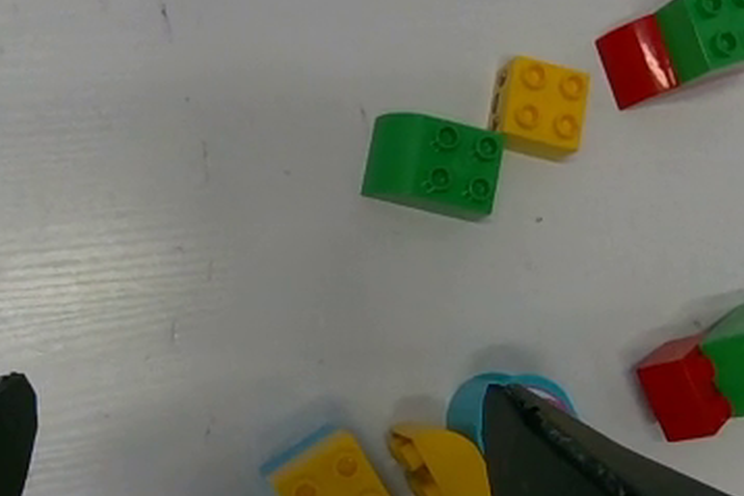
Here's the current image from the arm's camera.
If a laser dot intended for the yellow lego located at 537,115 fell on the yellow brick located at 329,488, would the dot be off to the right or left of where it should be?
left
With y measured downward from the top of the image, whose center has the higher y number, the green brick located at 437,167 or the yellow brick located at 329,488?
the yellow brick
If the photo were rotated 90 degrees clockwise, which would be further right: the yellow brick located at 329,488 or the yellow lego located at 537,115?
the yellow lego
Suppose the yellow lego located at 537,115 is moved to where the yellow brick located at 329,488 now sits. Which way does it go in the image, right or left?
left
